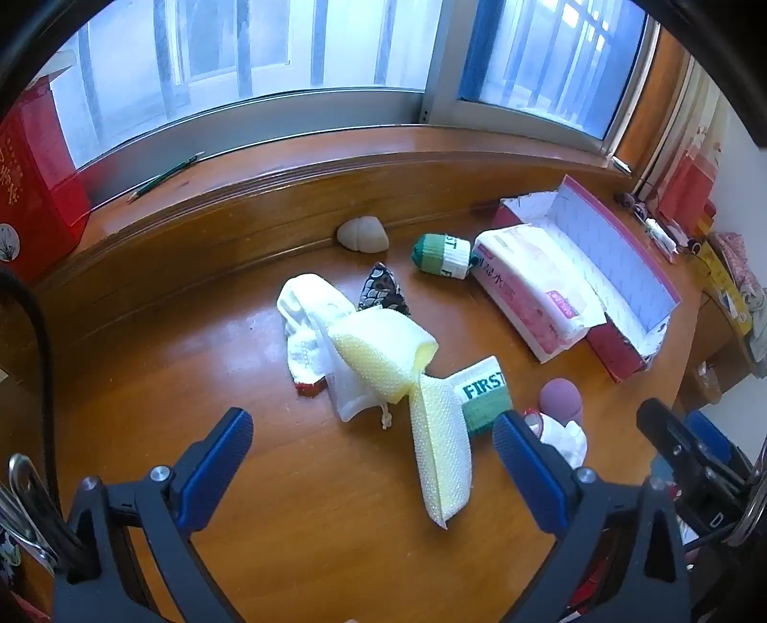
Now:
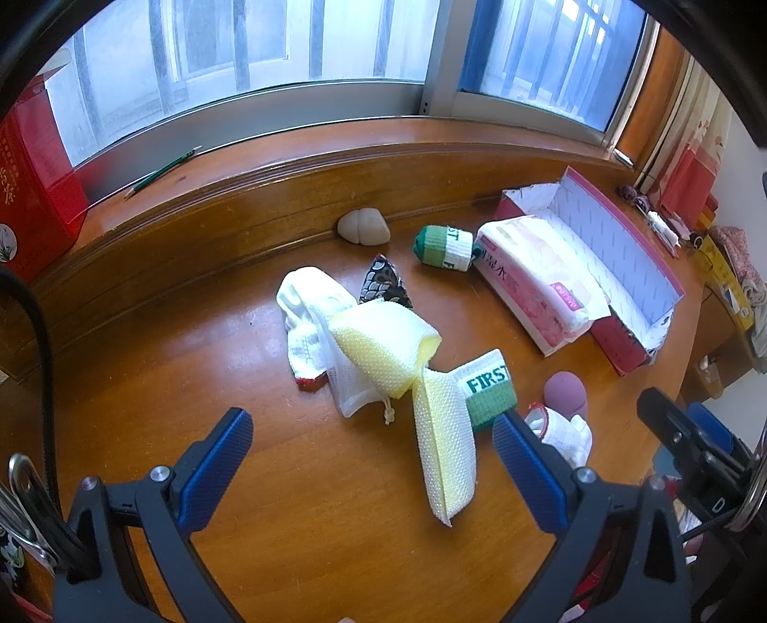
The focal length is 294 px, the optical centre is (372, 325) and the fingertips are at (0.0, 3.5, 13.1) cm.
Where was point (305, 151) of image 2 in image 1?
[306, 159]
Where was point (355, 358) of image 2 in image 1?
[353, 363]
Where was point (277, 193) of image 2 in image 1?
[278, 200]
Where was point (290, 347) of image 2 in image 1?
[290, 352]
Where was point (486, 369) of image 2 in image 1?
[482, 376]
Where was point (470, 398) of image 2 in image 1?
[465, 404]
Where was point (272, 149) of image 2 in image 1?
[274, 156]
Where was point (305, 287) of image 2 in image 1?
[305, 294]
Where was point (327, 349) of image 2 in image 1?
[326, 355]
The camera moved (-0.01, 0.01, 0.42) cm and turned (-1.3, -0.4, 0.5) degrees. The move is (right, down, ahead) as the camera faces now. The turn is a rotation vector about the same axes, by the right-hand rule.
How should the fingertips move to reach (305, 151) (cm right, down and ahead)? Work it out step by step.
Same point in image 1: (306, 159)
Lens distortion: too large to triangulate
Estimated depth ≈ 24.7 cm
Right of the camera ≈ -6.6 cm
Down from the camera ≈ -17.1 cm
Offset = (right, down, depth) - fingertips = (-6.6, -17.1, 24.7) - (0.0, 3.5, 13.1) = (-6.6, -20.6, 11.6) cm
Between the fingers? no
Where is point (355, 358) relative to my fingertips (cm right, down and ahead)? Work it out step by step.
Same point in image 1: (353, 363)
Lens distortion: small
With the camera's turn undone = (353, 363) rotated by (1.3, 0.4, -0.5) degrees = (355, 356)
Shift in y = 356 - 358 = -2 px, too small to triangulate
Estimated depth ≈ 17.5 cm
Right of the camera = (x - centre x) × depth / focal length = (355 - 372) × 17.5 / 294 = -1.0 cm
Down from the camera = (y - centre y) × depth / focal length = (358 - 325) × 17.5 / 294 = 2.0 cm
Offset = (right, down, depth) - fingertips = (-1.0, 2.0, 17.5) - (0.0, 3.5, 13.1) = (-1.0, -1.5, 4.4) cm
Between the fingers? no
